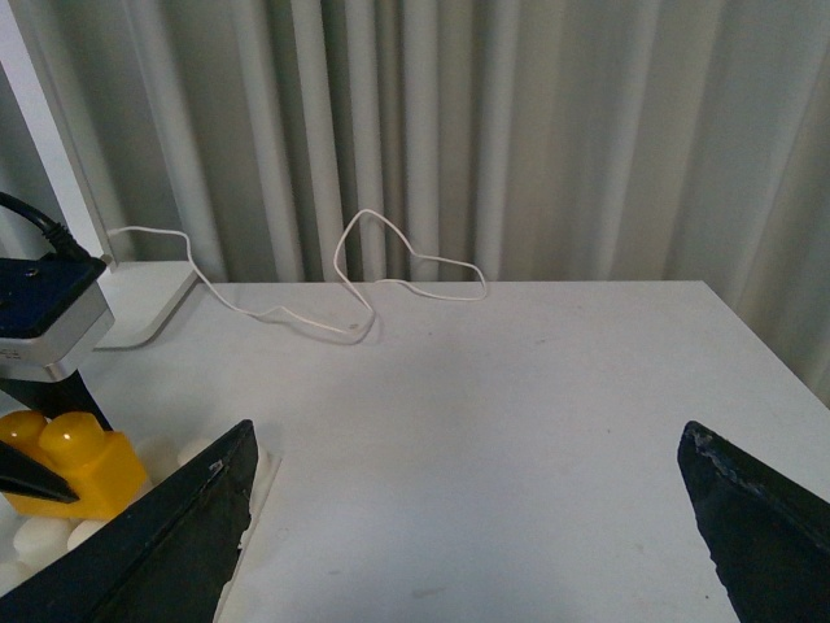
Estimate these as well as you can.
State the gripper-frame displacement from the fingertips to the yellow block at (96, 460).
left 16.6 cm; down 11.8 cm; forward 10.8 cm

